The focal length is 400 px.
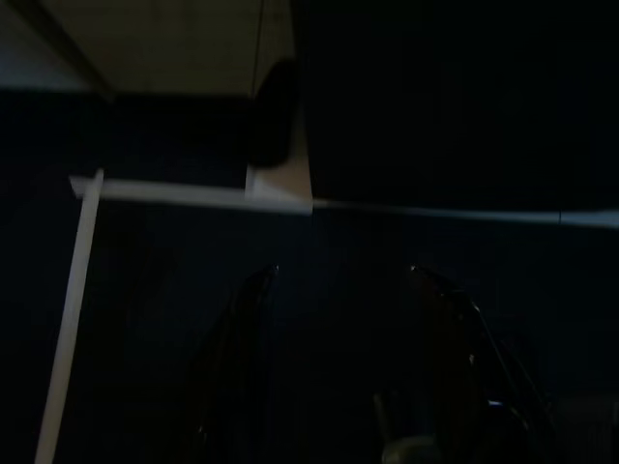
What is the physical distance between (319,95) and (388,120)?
75mm

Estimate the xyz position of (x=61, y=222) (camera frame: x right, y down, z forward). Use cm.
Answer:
(-44.1, -1.3, 68.5)

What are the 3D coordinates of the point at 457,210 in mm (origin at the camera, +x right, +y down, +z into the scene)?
(247, -34, 674)

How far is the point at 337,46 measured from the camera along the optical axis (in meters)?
0.275

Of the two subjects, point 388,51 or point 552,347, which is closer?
point 388,51

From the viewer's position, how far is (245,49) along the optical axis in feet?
2.414

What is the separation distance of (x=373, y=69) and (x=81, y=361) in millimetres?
648

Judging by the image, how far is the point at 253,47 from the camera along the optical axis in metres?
0.737

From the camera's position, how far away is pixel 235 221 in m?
0.684

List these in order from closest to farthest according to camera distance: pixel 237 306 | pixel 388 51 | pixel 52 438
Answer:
pixel 237 306 → pixel 388 51 → pixel 52 438

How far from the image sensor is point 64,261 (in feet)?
2.211

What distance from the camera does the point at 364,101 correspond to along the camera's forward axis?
340mm

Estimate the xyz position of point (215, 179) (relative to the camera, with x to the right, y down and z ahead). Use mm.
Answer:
(-173, -90, 697)

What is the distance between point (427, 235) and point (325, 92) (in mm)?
414

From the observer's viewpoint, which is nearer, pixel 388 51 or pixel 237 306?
pixel 237 306

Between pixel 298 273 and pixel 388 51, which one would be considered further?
pixel 298 273

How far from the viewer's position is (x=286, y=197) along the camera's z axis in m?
0.690

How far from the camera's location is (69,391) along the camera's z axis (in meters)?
0.638

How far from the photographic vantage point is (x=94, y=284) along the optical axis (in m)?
0.667

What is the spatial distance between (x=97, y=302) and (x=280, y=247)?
323 mm

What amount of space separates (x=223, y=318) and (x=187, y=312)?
61.8cm

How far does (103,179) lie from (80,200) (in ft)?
0.174

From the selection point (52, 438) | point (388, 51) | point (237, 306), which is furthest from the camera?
point (52, 438)
